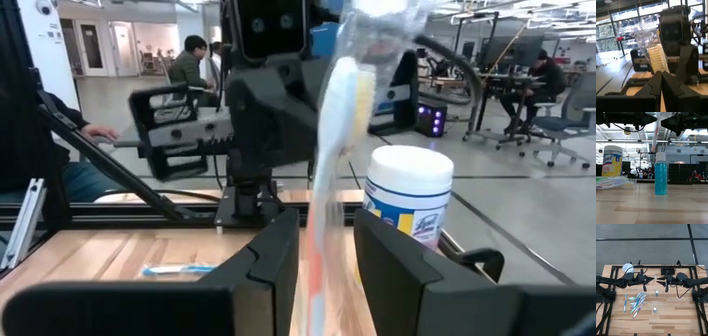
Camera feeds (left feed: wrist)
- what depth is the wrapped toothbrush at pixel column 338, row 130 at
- 0.3 ft, roughly.
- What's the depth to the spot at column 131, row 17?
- The depth is 15.7 ft.
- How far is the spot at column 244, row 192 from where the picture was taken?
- It's about 2.0 ft away.
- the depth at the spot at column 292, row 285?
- The camera is 0.3 ft from the spot at column 292, row 285.
